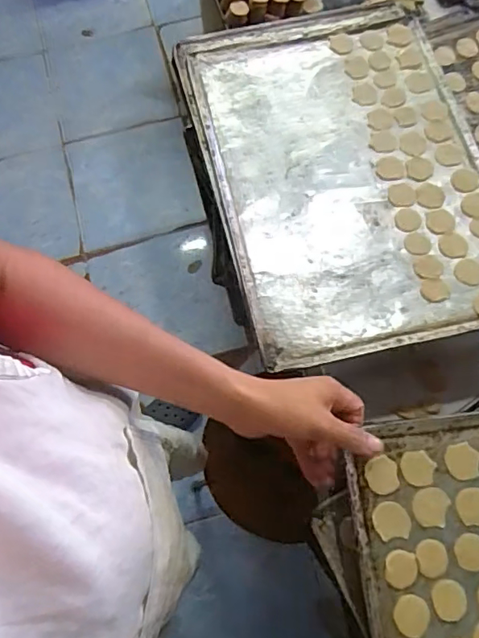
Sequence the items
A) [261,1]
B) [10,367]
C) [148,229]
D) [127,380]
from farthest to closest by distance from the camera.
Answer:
[148,229] > [261,1] > [127,380] > [10,367]

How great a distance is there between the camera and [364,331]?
0.600 metres

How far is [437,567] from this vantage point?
0.505 metres

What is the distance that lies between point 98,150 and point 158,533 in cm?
148.1

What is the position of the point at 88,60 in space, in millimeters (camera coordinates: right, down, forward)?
(-517, -880, 1694)

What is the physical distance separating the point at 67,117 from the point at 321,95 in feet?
4.094

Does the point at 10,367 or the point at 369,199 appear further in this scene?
the point at 369,199

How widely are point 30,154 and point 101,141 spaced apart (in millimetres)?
241

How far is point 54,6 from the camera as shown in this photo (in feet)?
5.833

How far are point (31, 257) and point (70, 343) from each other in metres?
0.084

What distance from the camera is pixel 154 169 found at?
1.655 meters

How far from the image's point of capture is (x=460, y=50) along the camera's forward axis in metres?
0.743

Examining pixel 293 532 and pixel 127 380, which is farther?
pixel 293 532

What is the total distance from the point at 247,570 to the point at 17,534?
123.1 centimetres

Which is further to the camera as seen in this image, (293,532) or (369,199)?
(293,532)

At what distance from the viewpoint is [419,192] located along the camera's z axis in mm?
653

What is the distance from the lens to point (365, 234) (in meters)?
0.640

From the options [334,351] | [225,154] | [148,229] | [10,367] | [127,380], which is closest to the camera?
[10,367]

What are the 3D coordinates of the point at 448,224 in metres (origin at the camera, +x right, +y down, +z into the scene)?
(0.251, -0.116, 0.638)

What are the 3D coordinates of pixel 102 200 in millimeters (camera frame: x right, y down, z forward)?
(-442, -382, 1627)

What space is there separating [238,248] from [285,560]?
100.4 centimetres

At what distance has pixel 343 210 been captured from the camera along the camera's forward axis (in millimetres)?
643

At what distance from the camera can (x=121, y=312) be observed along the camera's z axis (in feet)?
1.500
